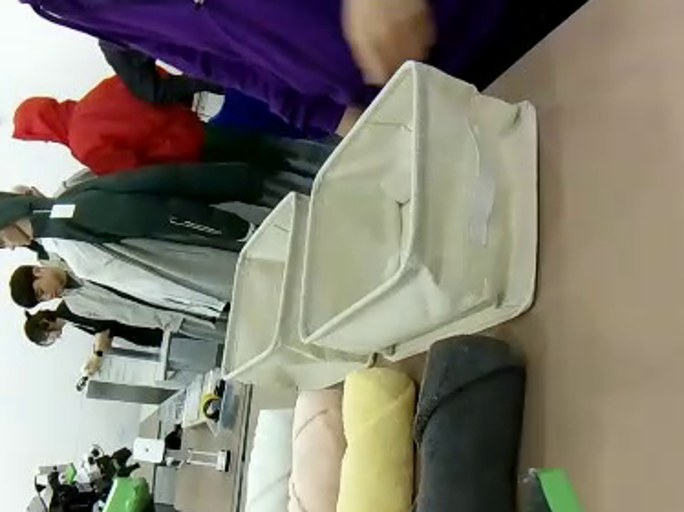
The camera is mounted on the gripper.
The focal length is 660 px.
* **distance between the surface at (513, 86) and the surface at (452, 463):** 40.4 cm.
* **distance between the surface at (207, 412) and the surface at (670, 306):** 213.9 cm.
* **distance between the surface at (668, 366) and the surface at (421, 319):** 24.0 cm.
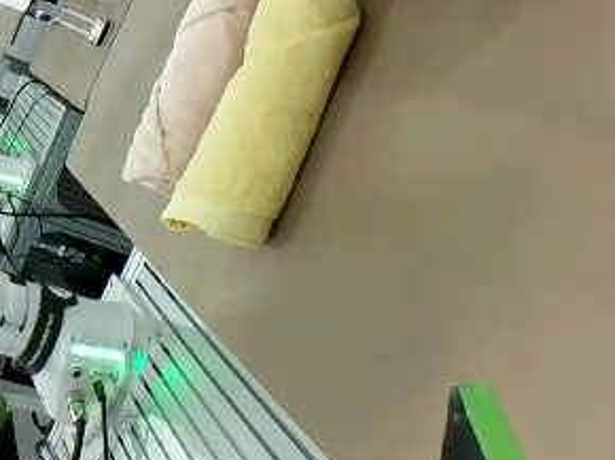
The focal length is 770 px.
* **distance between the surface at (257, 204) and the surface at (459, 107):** 17.0 cm.
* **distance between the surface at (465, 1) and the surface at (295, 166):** 17.7 cm.
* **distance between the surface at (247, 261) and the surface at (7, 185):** 159.6 cm.
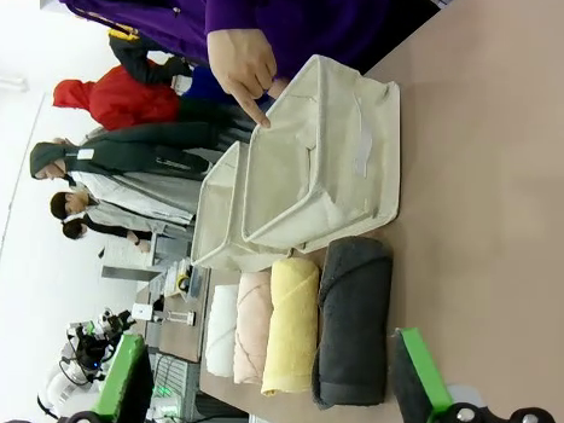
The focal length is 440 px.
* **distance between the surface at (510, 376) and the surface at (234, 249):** 56.5 cm.
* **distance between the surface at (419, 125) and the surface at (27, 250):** 544.1 cm.
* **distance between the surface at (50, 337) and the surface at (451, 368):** 518.7 cm.
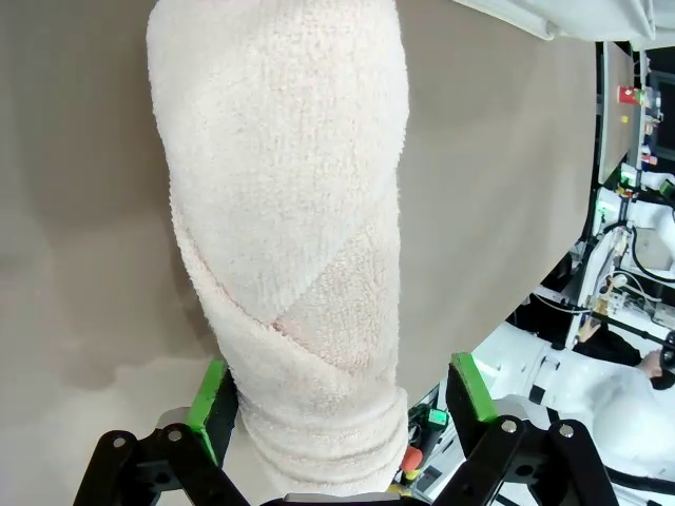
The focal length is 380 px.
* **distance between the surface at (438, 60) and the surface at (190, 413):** 23.0 cm.
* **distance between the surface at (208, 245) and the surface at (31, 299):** 7.5 cm.
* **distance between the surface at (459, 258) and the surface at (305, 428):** 20.4 cm.
